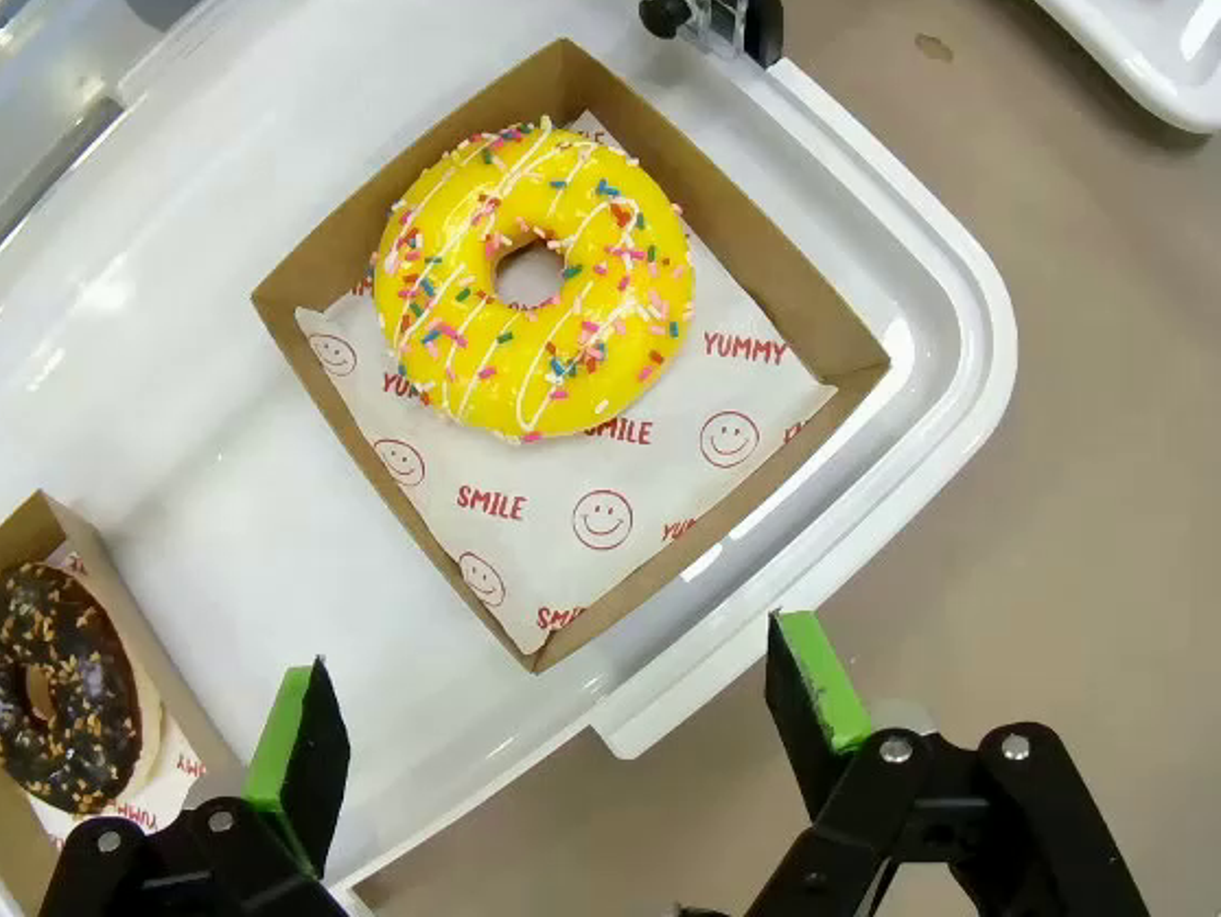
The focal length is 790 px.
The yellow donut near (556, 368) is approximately 9.0 cm in width.
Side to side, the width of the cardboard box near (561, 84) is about 13.5 cm.
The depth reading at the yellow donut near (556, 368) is 21.1 cm.
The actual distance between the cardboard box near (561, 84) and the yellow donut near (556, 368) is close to 9.7 cm.
